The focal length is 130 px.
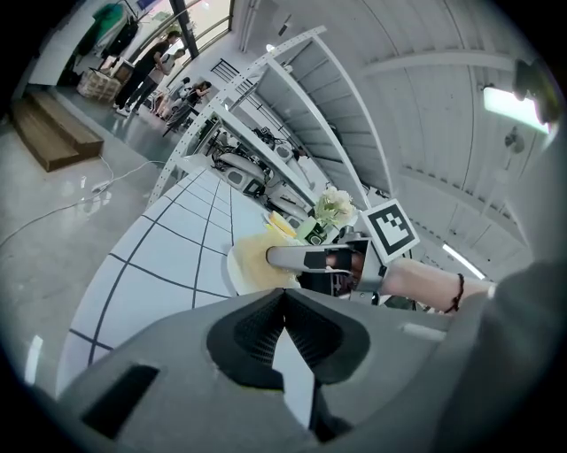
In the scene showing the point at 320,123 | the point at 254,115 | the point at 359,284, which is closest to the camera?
the point at 359,284

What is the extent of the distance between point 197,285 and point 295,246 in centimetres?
11.8

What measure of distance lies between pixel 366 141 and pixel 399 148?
1459 mm

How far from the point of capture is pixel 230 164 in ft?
3.05

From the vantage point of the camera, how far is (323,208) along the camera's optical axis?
0.52 meters

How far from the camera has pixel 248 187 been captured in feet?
3.29

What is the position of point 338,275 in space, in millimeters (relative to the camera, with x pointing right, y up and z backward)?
(85, -80, -189)

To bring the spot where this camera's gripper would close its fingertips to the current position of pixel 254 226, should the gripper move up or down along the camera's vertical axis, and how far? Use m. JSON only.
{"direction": "up", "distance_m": 0.047}

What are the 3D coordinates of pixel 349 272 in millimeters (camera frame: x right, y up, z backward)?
(79, -58, -145)

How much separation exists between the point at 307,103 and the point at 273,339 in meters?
1.03

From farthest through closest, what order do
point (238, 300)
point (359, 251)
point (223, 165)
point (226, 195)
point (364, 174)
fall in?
point (364, 174) > point (223, 165) > point (226, 195) > point (359, 251) > point (238, 300)

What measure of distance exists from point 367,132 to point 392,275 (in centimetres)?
138.9

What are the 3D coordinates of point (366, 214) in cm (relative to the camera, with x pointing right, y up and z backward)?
(9.6, 1.1, -14.1)

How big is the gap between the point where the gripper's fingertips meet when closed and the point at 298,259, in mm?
47

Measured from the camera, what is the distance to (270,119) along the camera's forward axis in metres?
4.92

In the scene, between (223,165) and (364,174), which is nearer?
(223,165)

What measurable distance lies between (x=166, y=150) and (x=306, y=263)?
2.46 m

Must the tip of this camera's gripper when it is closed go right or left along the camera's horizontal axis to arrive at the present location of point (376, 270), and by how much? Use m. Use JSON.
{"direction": "right", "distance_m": 0.089}

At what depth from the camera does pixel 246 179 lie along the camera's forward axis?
0.94m

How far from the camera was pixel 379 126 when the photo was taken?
59.40 inches

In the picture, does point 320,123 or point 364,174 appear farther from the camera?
point 364,174

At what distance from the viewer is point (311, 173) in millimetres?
4549

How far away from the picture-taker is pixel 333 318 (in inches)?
2.40

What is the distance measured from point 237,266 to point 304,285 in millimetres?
103

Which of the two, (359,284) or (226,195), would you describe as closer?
(359,284)

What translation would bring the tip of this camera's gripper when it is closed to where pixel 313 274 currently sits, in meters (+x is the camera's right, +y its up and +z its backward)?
(0.036, -0.023, -0.080)

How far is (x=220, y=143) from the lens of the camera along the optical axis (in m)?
3.91
